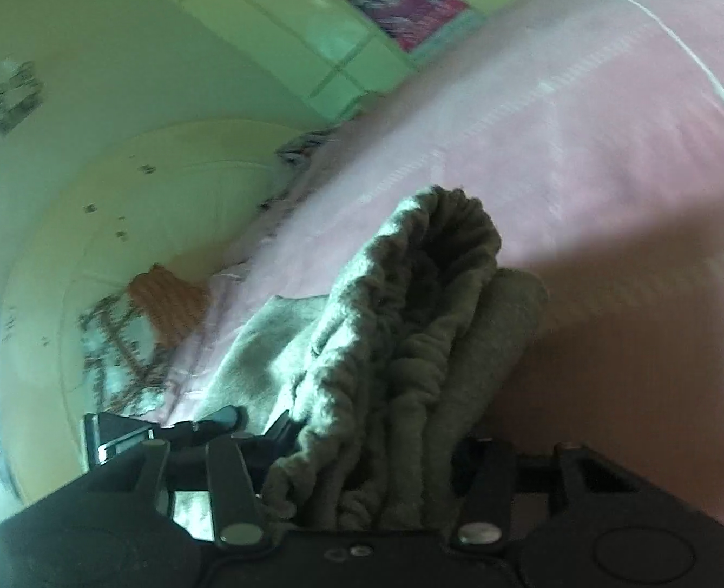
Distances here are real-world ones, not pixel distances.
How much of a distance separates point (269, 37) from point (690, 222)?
2.13 m

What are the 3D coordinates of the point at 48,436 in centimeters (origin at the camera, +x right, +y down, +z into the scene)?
(-95.7, 40.8, 89.1)

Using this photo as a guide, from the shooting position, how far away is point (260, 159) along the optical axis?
164.9cm

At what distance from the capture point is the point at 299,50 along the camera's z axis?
178.0cm

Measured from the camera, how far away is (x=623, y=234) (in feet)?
0.66

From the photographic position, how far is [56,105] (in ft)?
3.67

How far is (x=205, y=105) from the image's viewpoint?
5.165 feet

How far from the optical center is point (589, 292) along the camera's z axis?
200 mm

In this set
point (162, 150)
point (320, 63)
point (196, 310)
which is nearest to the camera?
point (196, 310)

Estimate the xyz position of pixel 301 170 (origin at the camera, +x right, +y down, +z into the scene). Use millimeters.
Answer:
(-216, -441, 1378)

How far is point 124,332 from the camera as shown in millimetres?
1001

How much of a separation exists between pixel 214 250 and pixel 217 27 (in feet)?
4.35

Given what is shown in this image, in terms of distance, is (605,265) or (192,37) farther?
(192,37)

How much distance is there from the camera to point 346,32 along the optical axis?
1663mm

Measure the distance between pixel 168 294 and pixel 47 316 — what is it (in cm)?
45.3

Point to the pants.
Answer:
(416,335)

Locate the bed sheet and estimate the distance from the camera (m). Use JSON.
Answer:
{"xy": [617, 173], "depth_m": 0.233}

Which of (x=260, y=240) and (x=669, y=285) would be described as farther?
(x=260, y=240)

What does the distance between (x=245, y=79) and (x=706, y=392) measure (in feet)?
7.05
